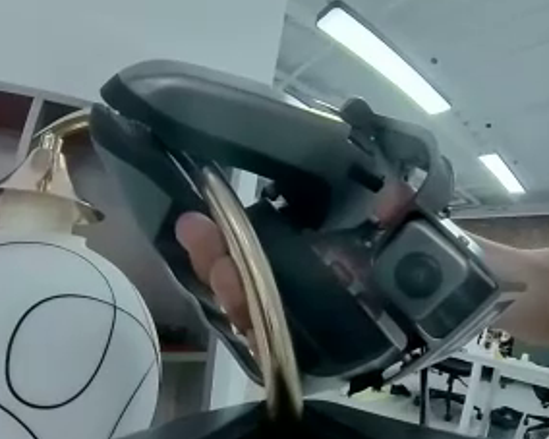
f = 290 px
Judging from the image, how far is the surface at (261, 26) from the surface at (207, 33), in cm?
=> 15.4 centimetres
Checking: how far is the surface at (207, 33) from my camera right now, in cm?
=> 57.3 centimetres
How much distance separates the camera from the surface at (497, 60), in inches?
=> 83.4 inches
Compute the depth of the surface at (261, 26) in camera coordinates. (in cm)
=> 65.5 centimetres
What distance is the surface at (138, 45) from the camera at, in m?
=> 0.489 metres
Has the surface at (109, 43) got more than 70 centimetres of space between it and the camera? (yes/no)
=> No
